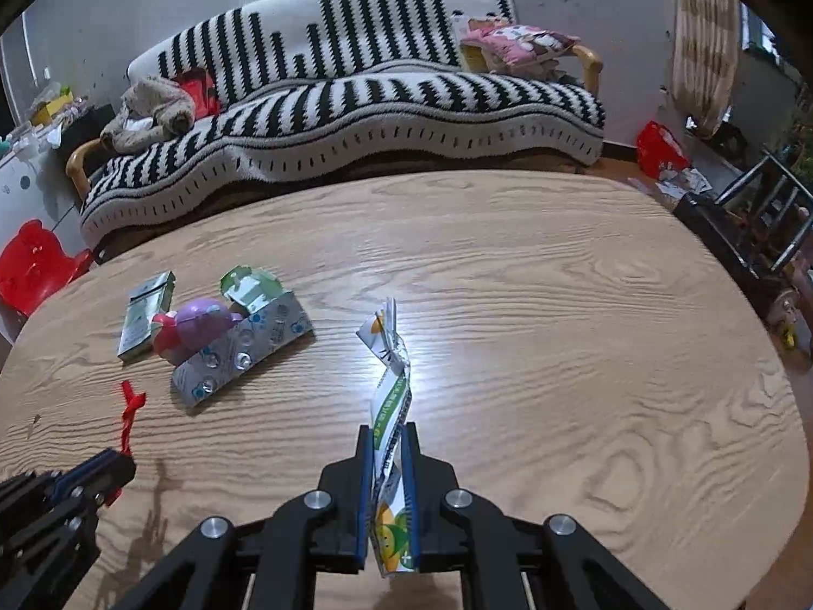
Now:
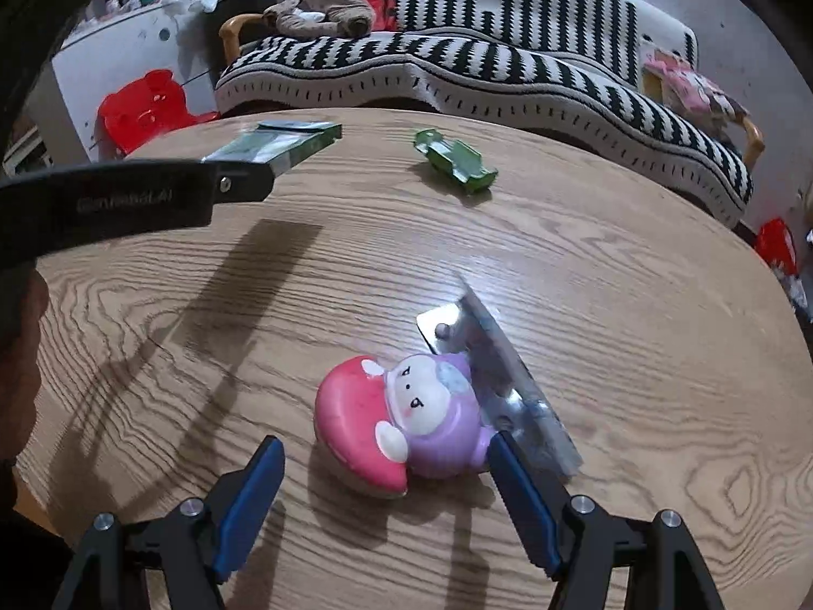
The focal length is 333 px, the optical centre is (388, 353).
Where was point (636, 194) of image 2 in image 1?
[433, 200]
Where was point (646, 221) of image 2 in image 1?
[442, 228]
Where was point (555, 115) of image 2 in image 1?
[375, 137]
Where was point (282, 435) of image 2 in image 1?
hidden
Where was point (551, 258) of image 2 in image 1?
[316, 339]
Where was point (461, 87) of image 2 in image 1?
[280, 149]
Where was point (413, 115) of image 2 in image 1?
[211, 224]
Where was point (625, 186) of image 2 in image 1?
[420, 196]
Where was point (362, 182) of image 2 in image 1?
hidden
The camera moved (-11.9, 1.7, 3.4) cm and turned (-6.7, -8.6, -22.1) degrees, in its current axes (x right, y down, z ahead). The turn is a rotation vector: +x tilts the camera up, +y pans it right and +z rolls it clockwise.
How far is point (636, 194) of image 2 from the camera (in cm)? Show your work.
In image 1: (433, 200)
Lens distortion: too large to triangulate
Depth by eye: about 26.6 cm
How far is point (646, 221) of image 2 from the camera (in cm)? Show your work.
In image 1: (442, 228)
Lens distortion: too large to triangulate
Depth by eye: about 24.1 cm
